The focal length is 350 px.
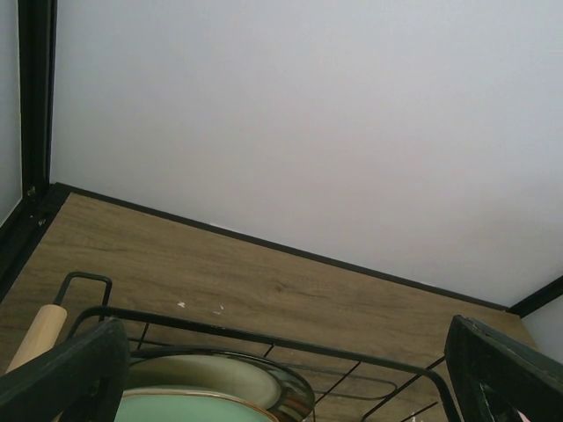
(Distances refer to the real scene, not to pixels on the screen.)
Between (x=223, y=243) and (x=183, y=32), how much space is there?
0.350 metres

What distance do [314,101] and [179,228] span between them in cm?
32.0

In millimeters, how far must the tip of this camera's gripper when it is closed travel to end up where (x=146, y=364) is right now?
233

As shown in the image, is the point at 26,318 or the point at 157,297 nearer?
the point at 26,318

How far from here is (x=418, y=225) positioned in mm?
728

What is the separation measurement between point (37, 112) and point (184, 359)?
428 millimetres

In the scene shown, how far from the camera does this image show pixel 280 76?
500 mm

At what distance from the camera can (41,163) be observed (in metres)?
0.541

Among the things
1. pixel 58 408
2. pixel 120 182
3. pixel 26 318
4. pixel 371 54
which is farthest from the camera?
pixel 120 182

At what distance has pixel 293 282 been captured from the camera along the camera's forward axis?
65.1 centimetres

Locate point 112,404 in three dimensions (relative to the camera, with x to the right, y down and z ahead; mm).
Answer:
(-44, 48, 86)

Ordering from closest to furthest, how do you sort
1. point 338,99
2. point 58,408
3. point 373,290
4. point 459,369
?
point 58,408
point 459,369
point 338,99
point 373,290

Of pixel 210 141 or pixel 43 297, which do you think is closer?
pixel 43 297

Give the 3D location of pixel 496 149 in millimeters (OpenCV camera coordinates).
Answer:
(382, -116, 616)

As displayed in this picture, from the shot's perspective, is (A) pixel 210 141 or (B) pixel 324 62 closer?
(B) pixel 324 62

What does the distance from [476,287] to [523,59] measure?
1.943ft

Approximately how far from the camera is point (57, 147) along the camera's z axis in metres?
0.546

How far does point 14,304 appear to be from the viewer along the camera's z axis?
16.40 inches

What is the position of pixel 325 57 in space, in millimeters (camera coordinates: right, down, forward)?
(57, -222, 487)

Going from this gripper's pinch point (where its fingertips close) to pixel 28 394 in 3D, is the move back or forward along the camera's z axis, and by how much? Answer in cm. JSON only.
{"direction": "back", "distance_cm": 3.6}

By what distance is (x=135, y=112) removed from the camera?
51.8 cm

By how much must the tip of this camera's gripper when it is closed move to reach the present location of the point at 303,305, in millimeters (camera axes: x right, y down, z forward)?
(32, 130, 527)

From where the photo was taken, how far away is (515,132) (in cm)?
59.3

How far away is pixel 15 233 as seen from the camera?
511 mm

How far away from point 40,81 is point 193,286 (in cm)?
35.7

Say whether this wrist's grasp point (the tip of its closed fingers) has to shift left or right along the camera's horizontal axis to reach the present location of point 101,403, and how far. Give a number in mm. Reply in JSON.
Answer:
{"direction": "left", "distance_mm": 44}

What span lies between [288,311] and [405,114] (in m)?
0.382
